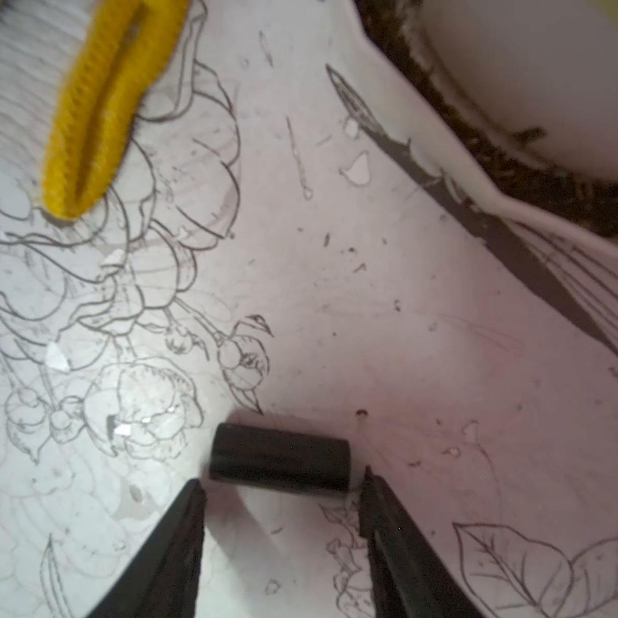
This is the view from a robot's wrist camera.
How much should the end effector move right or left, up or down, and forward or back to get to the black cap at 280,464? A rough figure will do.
right 1mm / up 13mm / back 0mm
